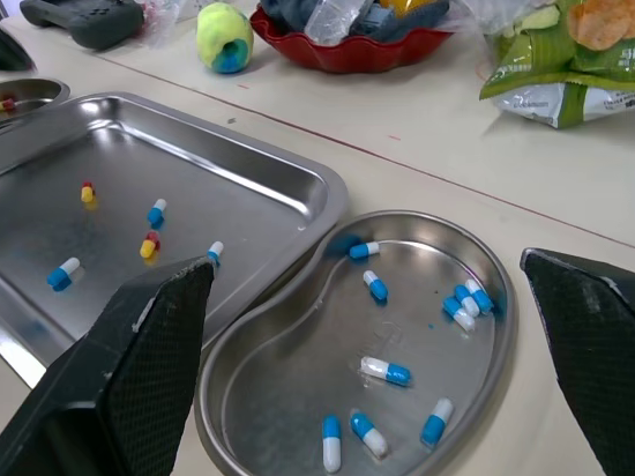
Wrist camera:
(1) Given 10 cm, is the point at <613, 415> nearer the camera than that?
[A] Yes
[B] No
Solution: A
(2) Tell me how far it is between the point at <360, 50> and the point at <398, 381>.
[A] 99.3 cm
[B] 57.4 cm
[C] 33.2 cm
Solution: C
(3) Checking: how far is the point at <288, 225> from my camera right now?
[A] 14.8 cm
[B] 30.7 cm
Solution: B
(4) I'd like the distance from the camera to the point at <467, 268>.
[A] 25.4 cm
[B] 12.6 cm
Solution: A
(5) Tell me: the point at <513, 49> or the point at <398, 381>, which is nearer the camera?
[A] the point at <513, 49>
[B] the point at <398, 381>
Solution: B
